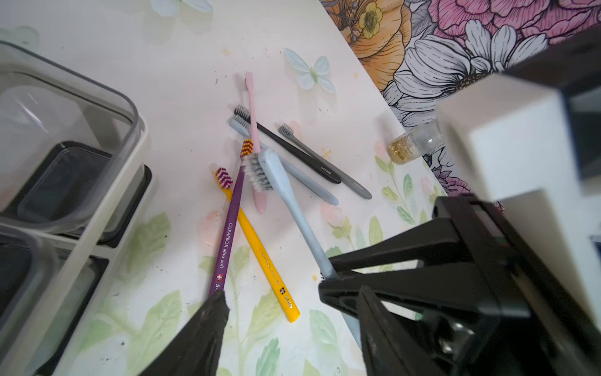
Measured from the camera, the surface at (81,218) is 4.2 in away.
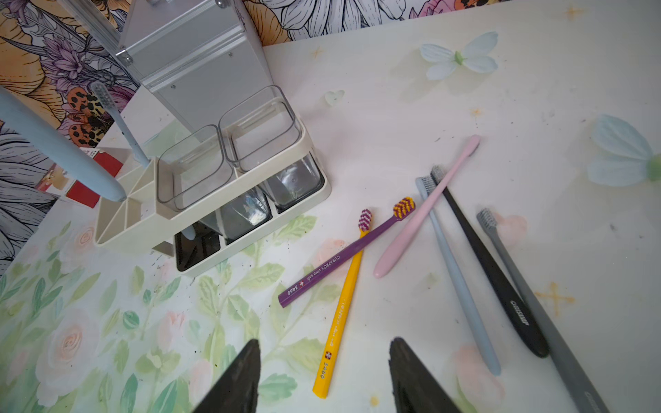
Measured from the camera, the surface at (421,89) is 13.3 in away.
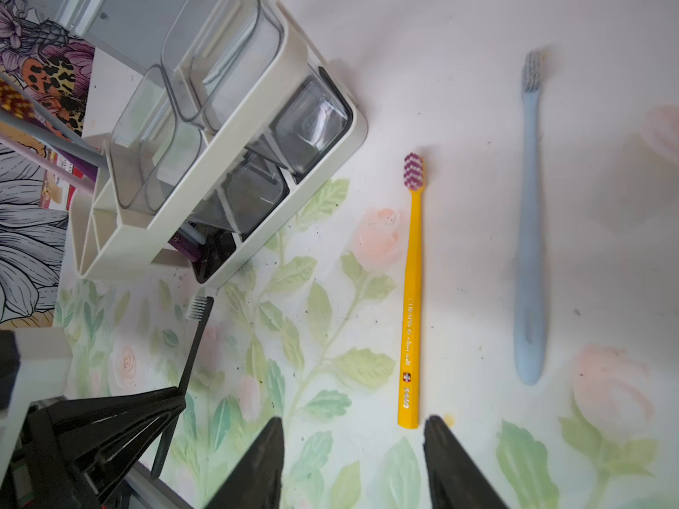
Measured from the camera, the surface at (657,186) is 5.7 in away.
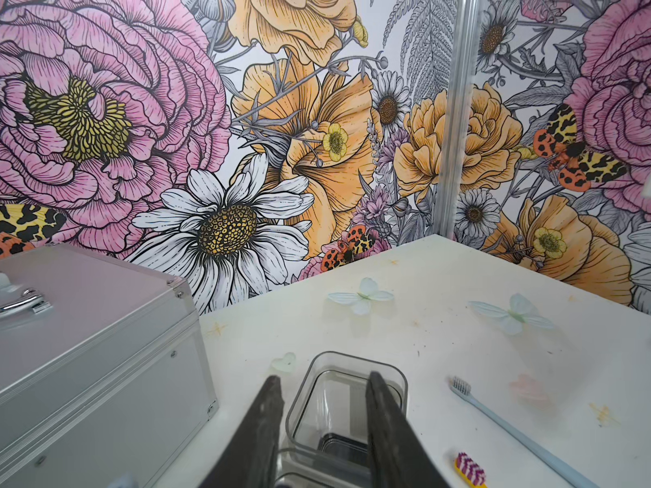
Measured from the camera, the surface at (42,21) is 11.7 in away.
